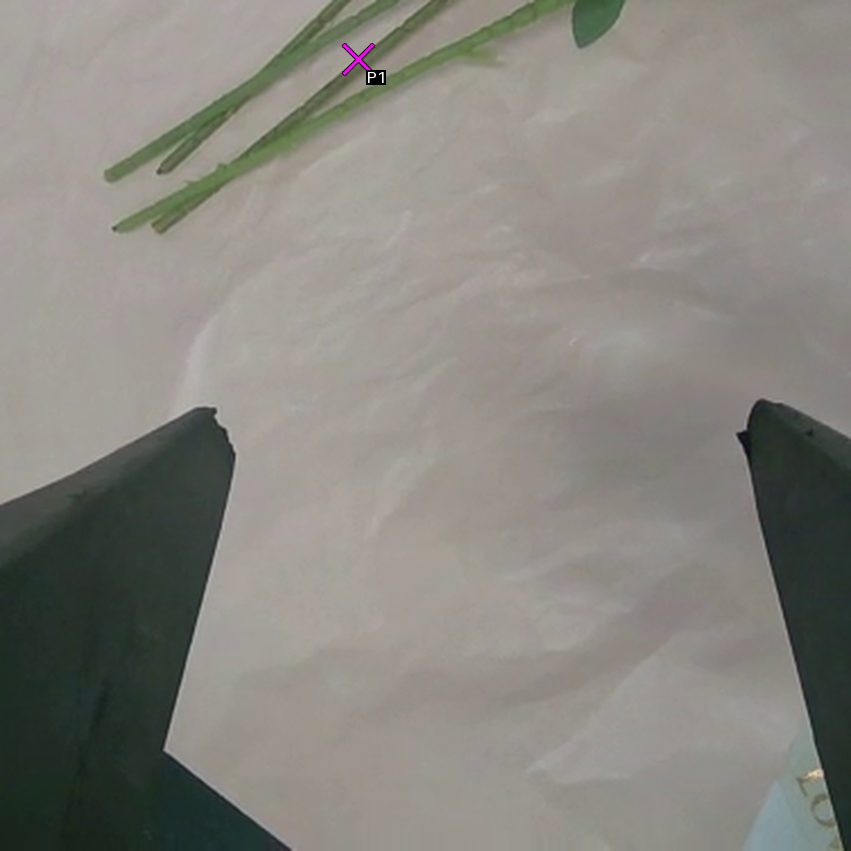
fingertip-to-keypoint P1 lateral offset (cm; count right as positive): -5.4
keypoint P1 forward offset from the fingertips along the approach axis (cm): 22.2
